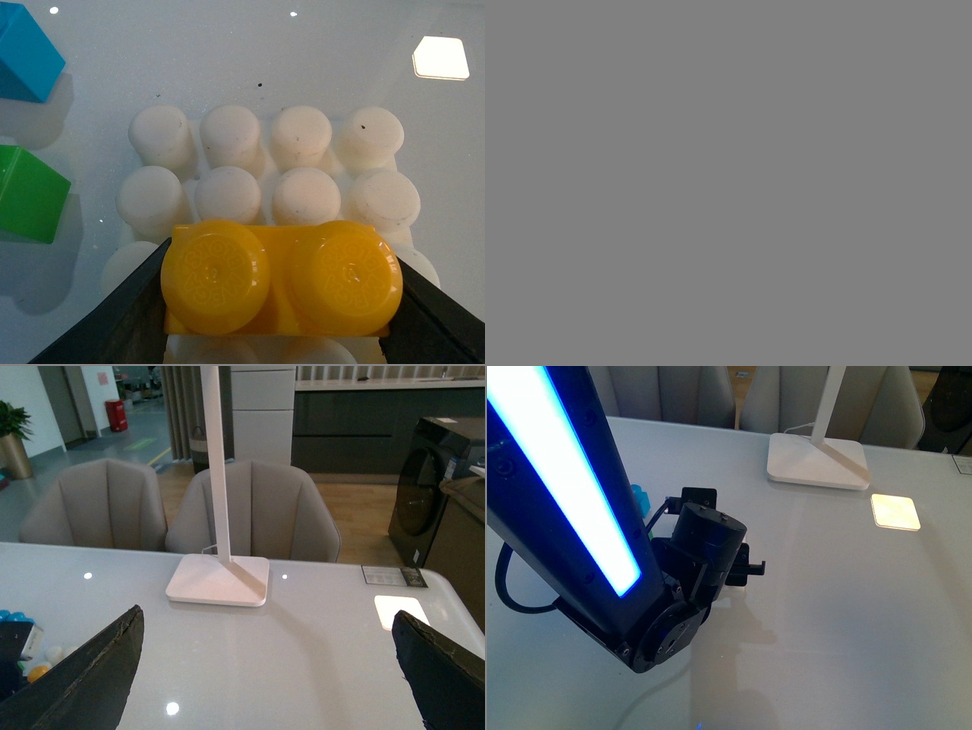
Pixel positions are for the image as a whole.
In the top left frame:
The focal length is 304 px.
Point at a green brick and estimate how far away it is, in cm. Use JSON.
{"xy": [27, 193], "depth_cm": 12.3}
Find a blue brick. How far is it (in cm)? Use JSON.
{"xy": [27, 53], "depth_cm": 15.6}
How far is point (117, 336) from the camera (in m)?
0.060
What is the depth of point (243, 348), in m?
0.091
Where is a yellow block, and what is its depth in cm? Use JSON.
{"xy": [281, 277], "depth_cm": 8.0}
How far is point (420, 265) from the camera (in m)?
0.122
